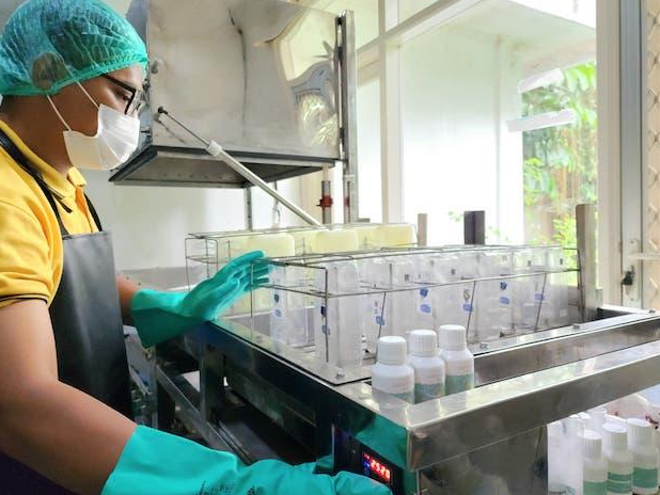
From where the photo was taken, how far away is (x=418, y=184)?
3.06 metres

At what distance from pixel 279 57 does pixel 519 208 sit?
186 centimetres

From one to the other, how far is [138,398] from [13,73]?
115cm

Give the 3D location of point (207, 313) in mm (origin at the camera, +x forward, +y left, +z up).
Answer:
(1105, 298, -160)

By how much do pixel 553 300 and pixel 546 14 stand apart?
2156 millimetres

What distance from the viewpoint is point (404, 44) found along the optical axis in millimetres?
2661

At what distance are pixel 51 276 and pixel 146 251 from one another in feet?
7.15

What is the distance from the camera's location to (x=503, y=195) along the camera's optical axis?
3.18 meters

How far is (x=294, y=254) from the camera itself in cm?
127

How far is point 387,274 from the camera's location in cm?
98

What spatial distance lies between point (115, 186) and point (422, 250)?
7.33 feet

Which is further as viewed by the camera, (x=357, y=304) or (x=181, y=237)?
(x=181, y=237)

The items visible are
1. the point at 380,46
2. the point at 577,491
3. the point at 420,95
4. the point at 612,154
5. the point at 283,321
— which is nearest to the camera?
the point at 577,491

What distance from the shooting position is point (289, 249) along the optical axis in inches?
49.5

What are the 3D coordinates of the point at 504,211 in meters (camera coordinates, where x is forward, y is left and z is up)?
(3.15, -1.20, 0.25)

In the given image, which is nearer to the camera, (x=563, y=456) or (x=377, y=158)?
(x=563, y=456)

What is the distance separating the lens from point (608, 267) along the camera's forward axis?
1.53 meters

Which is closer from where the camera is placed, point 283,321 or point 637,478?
point 637,478

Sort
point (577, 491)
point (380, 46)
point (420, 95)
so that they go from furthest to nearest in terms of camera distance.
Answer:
1. point (420, 95)
2. point (380, 46)
3. point (577, 491)

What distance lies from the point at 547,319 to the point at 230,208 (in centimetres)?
232

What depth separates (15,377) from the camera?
0.58m

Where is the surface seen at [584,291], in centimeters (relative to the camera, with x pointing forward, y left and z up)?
(109, -60, -10)

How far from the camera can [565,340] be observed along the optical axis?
87cm
